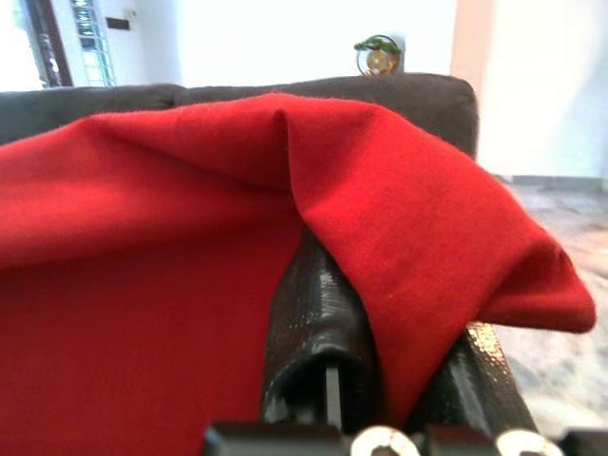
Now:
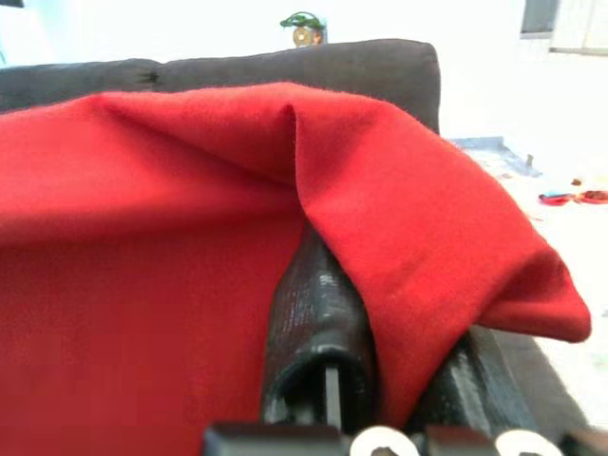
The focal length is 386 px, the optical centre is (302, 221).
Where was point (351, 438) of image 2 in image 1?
on the gripper
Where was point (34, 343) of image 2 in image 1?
out of view
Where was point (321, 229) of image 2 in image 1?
moved
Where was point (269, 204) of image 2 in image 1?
moved
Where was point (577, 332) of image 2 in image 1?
on the gripper
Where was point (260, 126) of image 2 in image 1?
moved
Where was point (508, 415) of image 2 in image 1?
on the gripper
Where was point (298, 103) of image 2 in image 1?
moved
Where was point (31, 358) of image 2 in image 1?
out of view
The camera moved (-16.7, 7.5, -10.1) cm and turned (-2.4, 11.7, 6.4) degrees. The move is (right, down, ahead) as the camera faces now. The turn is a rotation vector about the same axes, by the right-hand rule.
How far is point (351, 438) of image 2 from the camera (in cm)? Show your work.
Match in image 1: it moves with the camera, so can't triangulate
Depth by eye ≈ 5.4 cm
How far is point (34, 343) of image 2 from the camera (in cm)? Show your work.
Match in image 1: out of view, so can't triangulate
Depth by eye ≈ 10.6 cm
